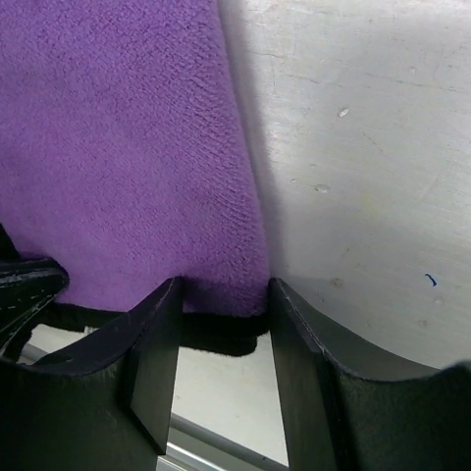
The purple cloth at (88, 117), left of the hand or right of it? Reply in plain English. Left for the purple cloth.
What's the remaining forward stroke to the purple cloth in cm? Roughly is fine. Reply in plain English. Roughly 4 cm ahead of the tips.
